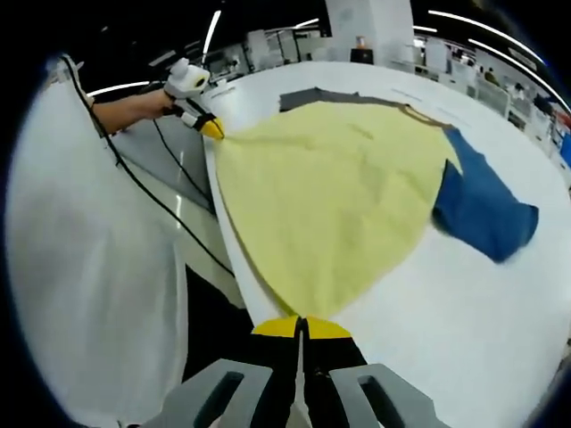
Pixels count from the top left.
Which is closer to where the photo was taken from, the surface at column 351, row 236 or the surface at column 344, row 164?
A. the surface at column 344, row 164
B. the surface at column 351, row 236
-> B
what is distance of the surface at column 272, row 121 to the camera
A. 10.5 centimeters
B. 33.7 centimeters
C. 18.8 centimeters
-> B
Camera-wise, the surface at column 437, row 299 or the surface at column 404, row 226, which is closer?
A. the surface at column 437, row 299
B. the surface at column 404, row 226
-> A
How far apart are the surface at column 272, row 121 and the surface at column 437, row 299 in real space, point to point?
A. 68.4 centimeters
B. 38.6 centimeters
-> B
How far does the surface at column 222, row 102 lie from the point of view of this shot?
A. 63.3 centimeters
B. 118.2 centimeters
-> A
From where this photo was taken, how far away is the surface at column 287, row 90?
A. 87.9 centimeters
B. 17.3 centimeters
C. 51.2 centimeters
D. 29.8 centimeters
-> C
What is the direct line distance between the surface at column 351, row 236 and the surface at column 287, row 90?
A. 121.2 centimeters
B. 59.5 centimeters
-> B
